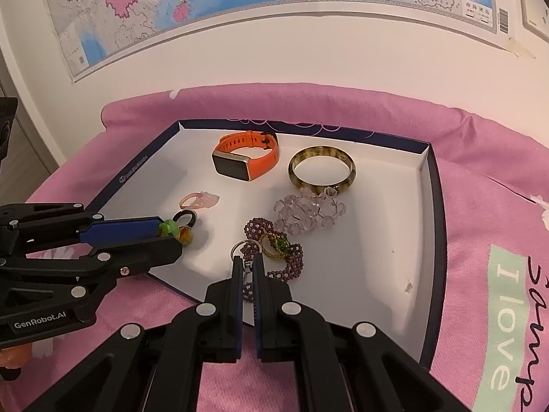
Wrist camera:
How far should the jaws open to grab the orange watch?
Approx. 63 millimeters

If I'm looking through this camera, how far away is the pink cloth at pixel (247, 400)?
Approx. 103 millimeters

